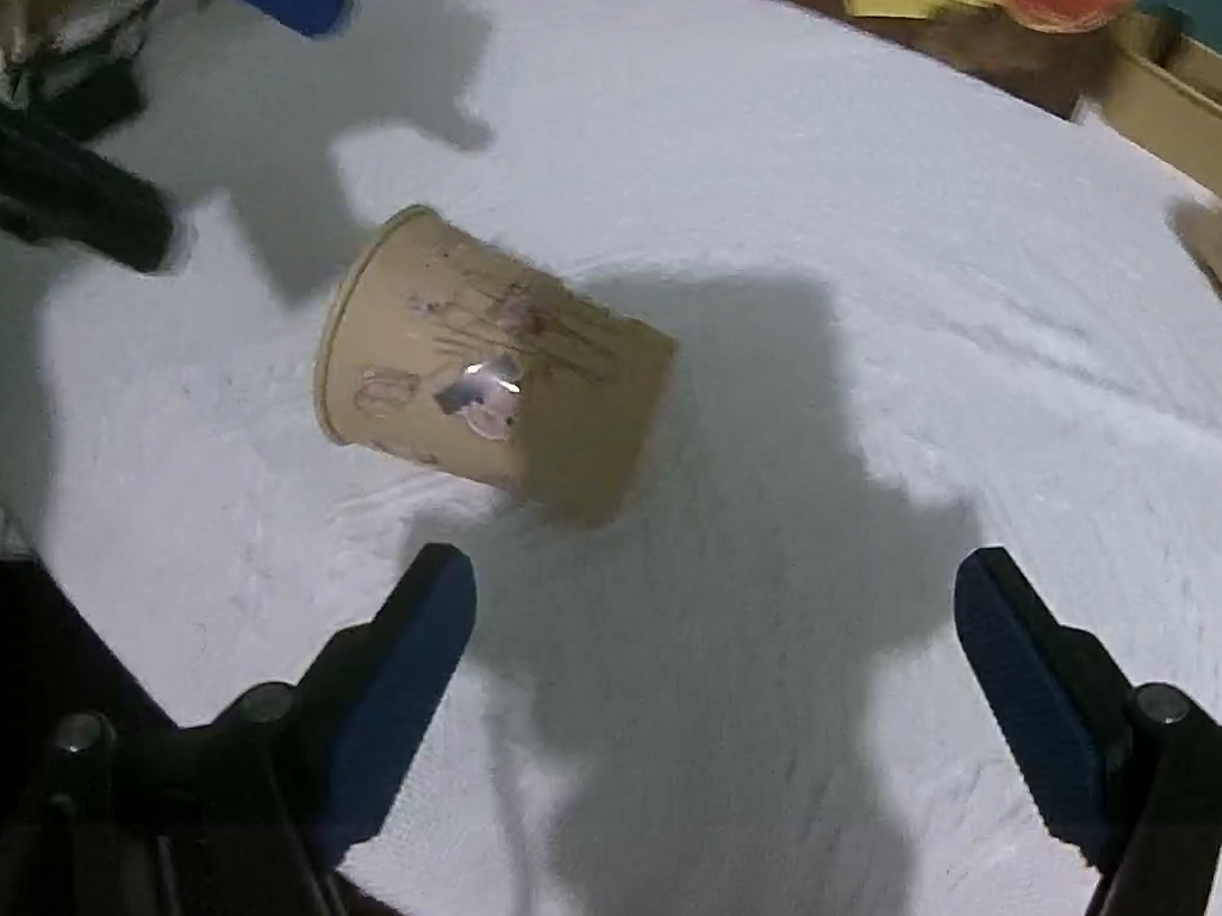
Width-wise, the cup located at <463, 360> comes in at 6 cm.
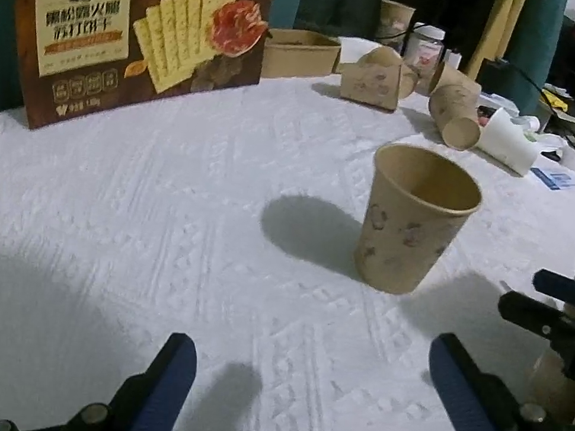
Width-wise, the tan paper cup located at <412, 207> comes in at 6 cm.
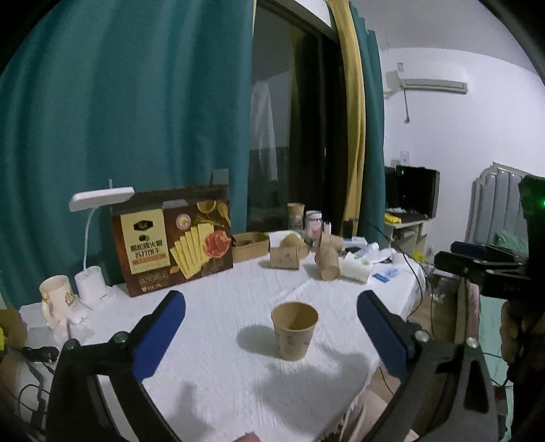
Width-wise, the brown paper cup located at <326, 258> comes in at 6 cm.
